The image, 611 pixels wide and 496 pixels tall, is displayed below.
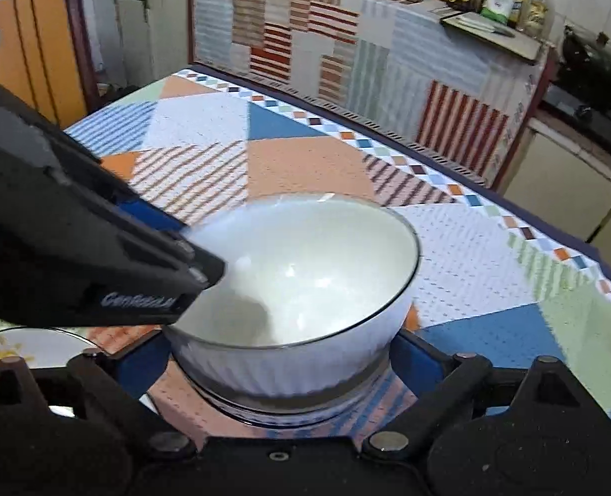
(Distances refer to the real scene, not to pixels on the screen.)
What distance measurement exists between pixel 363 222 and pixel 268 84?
1.367 meters

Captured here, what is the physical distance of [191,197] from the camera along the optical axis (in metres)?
0.344

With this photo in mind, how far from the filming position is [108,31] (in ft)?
5.755

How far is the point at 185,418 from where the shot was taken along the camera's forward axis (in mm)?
214

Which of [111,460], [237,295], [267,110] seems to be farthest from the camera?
[267,110]

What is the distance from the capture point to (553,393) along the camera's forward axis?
72 millimetres

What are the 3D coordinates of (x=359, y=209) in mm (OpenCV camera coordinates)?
(24, -17, 162)

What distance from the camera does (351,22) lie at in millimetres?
1003

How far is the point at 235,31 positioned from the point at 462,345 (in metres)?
1.426

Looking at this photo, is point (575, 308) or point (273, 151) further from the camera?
point (273, 151)

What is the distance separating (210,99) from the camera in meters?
0.470

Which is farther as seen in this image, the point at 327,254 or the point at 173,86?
the point at 173,86

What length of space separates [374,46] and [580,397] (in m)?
1.161

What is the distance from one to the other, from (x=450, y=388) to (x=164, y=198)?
0.326m

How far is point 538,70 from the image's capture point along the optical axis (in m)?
0.755

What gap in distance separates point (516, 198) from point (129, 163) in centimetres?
108.1

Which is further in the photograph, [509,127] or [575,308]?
[509,127]

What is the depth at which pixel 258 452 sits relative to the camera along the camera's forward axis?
2.19 inches

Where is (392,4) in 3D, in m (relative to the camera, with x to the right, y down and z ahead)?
(0.267, -0.713, 0.908)

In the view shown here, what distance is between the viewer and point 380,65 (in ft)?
3.433

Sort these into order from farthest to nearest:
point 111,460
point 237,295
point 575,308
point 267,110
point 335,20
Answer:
point 335,20, point 267,110, point 575,308, point 237,295, point 111,460

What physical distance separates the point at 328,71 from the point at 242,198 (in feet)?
3.293

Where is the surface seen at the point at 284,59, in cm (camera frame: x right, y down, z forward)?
(-6.8, -68.9, 124.1)
